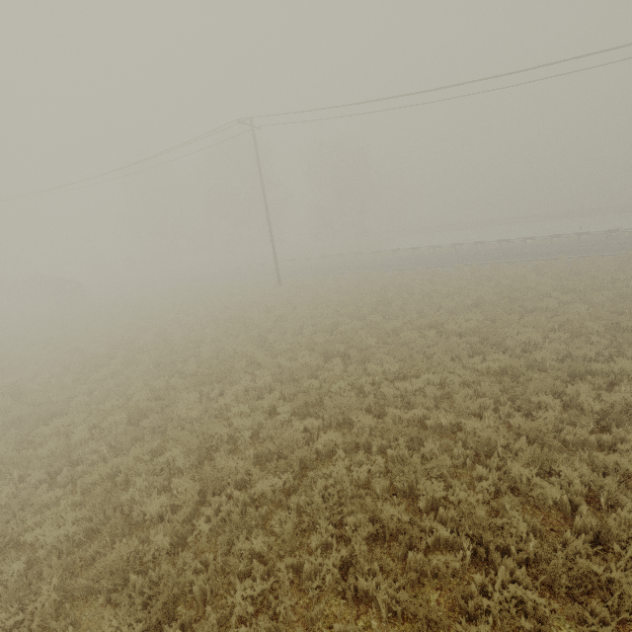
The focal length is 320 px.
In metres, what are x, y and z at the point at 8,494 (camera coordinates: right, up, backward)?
(-6.63, -3.84, -6.81)

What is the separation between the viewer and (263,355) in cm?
1281

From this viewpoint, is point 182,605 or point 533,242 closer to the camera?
point 182,605

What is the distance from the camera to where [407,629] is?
4109mm

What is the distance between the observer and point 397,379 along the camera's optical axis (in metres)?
10.1

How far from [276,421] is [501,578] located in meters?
5.64

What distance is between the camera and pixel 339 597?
4.55 metres

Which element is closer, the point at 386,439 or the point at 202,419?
the point at 386,439

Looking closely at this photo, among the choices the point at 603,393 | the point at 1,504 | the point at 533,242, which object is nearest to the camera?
the point at 1,504

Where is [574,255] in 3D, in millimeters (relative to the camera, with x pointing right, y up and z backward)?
(18463, 4342, -22594)

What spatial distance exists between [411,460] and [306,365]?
6.03 metres

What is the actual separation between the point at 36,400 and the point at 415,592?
1309 cm

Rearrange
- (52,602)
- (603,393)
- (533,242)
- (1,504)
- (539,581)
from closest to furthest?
(539,581), (52,602), (1,504), (603,393), (533,242)

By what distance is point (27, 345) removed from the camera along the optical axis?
718 inches

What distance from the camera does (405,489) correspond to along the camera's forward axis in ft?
19.4

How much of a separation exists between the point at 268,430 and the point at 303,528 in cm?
307

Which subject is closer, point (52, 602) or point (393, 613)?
point (393, 613)

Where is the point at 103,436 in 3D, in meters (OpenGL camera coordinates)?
(-6.06, -3.44, -8.99)

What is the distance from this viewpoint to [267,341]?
47.6 feet

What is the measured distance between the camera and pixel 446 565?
4773mm

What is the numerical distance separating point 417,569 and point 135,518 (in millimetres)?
5210
